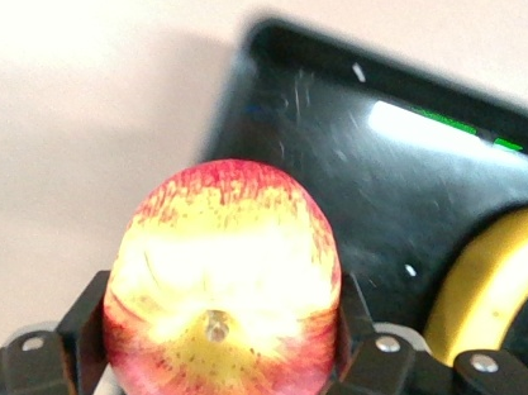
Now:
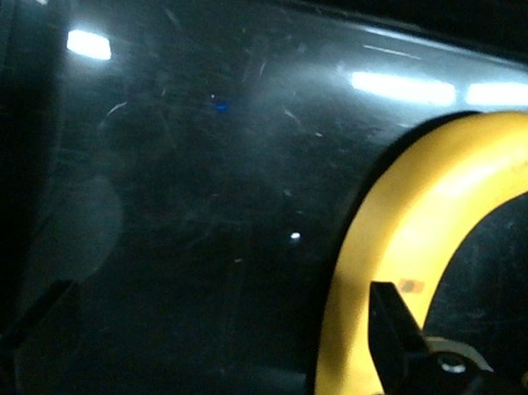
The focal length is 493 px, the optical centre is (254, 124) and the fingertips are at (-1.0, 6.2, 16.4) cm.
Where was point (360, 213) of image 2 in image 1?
[462, 260]
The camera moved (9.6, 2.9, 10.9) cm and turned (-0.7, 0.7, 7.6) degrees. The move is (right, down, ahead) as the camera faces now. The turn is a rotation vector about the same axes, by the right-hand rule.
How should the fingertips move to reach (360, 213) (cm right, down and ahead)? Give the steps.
Same point in image 1: (462, 260)
Lens distortion: small
Corrected for the turn = (462, 260) rotated by (0.7, -0.7, -7.6) degrees = (470, 225)
Shift in x = 470 - 360 = 110 px
Pixels from centre = 470 - 254 = 216 px
Depth = (focal length * move right - pixels from centre * move ahead) / shift = (493 * 9.6 - 216 * 10.9) / 110 = (4732.8 - 2354.4) / 110 = 2378.4 / 110 = 21.6 cm
Right of the camera = (x - centre x) * depth / focal length = (360 - 254) * 21.6 / 493 = 4.6 cm
Down from the camera = (y - centre y) * depth / focal length = (213 - 124) * 21.6 / 493 = 3.9 cm
From the fingertips = (right, down, depth) - fingertips = (4.6, 3.9, 21.6) - (-1.0, 6.2, 16.4) = (5.6, -2.3, 5.2) cm
Would closing now pinch that exact spot? no
